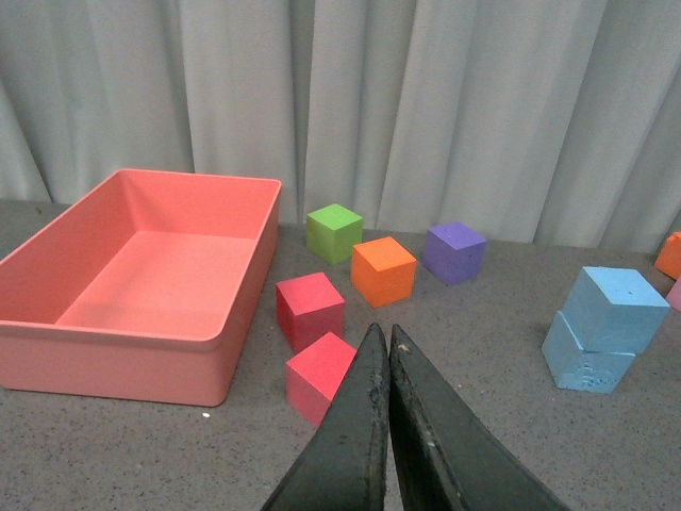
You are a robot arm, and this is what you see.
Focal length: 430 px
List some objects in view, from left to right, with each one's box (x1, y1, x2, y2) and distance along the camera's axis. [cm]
pink plastic bin: [0, 169, 281, 406], 56.4 cm
gray curtain: [0, 0, 681, 251], 60.4 cm
pink cube: [276, 273, 345, 353], 45.6 cm
pink cube: [286, 332, 356, 427], 37.9 cm
green cube: [306, 204, 363, 264], 60.3 cm
orange cube: [350, 236, 416, 308], 52.4 cm
purple cube: [422, 222, 486, 285], 57.3 cm
light blue cube: [542, 312, 635, 394], 43.8 cm
light blue cube: [562, 267, 669, 353], 38.9 cm
orange cube: [654, 231, 681, 280], 65.6 cm
pink cube: [666, 279, 681, 311], 59.3 cm

